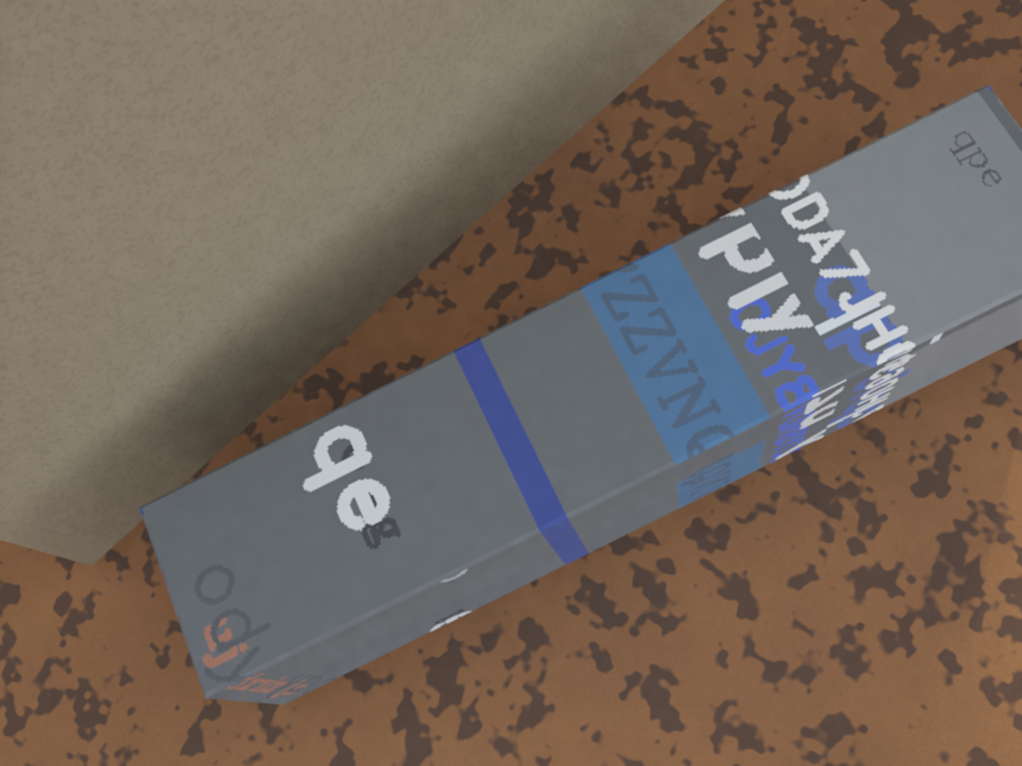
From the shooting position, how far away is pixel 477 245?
280 mm

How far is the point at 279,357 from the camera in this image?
262 mm

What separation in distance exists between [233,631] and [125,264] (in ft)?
0.236

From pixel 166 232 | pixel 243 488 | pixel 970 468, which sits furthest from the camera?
pixel 970 468

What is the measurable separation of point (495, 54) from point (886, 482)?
125 mm

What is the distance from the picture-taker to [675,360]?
0.217 meters

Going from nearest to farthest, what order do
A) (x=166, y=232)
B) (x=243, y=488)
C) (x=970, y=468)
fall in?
1. (x=166, y=232)
2. (x=243, y=488)
3. (x=970, y=468)

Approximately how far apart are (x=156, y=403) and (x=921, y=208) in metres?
0.161

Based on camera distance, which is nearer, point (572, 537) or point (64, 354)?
point (64, 354)

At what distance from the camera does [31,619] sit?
10.59 inches

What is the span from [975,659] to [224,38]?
18.9 cm

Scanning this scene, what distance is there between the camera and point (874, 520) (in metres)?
0.245

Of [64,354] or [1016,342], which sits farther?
[1016,342]

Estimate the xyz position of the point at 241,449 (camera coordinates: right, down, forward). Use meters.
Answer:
(-0.066, 0.016, 0.274)

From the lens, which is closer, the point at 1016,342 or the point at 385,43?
the point at 385,43

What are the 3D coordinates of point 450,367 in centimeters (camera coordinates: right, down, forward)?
(-1.2, -0.3, 22.4)

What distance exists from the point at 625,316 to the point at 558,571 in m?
0.065

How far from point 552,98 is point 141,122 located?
113 millimetres

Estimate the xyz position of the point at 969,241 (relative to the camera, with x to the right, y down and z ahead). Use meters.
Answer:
(0.088, -0.027, 0.215)

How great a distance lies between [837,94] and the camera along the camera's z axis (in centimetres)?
27.7

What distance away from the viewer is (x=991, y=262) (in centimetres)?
21.3

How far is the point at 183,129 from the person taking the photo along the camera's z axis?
0.610 feet

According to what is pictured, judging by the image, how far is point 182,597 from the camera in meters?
0.219
